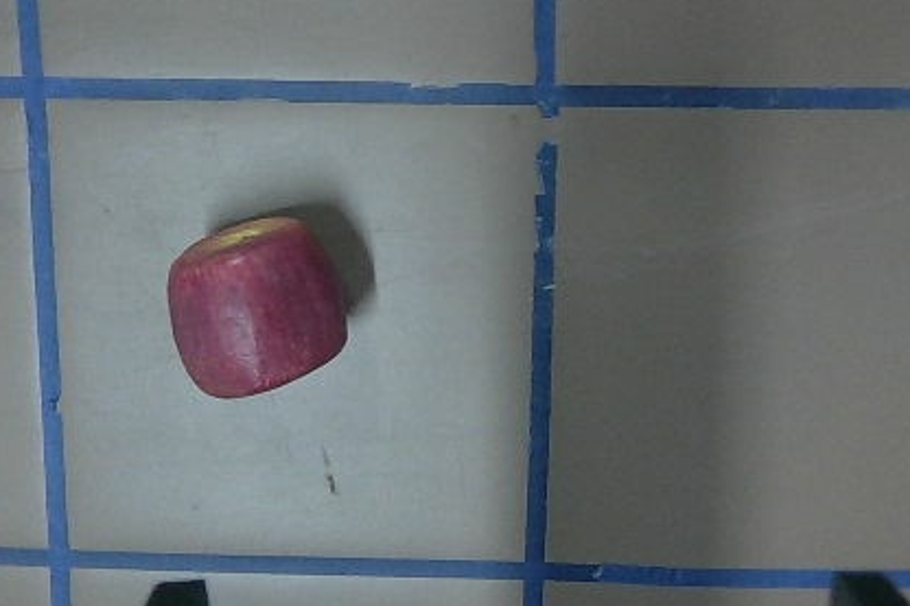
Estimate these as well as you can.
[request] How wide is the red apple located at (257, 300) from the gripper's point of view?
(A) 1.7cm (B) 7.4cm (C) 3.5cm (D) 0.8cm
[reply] (B) 7.4cm
